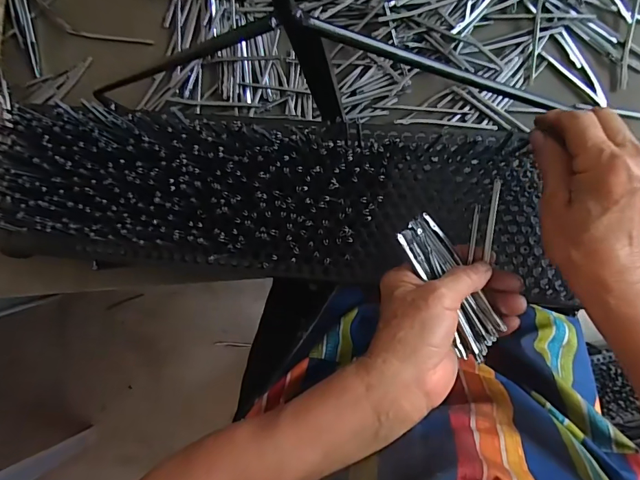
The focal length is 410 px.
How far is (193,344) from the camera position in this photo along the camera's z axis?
102.5cm

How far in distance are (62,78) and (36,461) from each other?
2.688 feet

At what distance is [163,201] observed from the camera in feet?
1.13

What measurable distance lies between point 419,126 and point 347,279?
0.620 feet

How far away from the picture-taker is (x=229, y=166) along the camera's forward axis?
33.5 centimetres

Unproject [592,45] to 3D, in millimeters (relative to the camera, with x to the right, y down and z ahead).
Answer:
(278, -198, 403)

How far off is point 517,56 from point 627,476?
1.333 ft

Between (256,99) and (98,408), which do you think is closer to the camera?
(256,99)

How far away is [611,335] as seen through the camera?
26.4 centimetres

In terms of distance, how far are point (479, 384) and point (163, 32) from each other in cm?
50.6

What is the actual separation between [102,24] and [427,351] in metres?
0.52

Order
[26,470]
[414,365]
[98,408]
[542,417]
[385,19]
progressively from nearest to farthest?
[414,365]
[542,417]
[385,19]
[26,470]
[98,408]

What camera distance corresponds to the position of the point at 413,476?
249mm

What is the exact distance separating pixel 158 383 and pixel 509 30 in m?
1.05

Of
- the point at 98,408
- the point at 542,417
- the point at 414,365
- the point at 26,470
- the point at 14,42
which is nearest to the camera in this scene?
the point at 414,365

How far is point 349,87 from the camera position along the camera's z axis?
443mm

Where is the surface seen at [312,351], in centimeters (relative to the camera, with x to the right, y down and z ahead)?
(-0.7, 11.8, 43.4)

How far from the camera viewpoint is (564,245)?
0.26m

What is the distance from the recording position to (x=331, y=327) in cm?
45.3

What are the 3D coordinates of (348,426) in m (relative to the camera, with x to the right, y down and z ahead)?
(0.018, 0.118, 0.257)

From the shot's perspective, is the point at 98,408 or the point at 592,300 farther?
the point at 98,408

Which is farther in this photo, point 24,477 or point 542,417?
point 24,477

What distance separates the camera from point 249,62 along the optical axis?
0.45 m
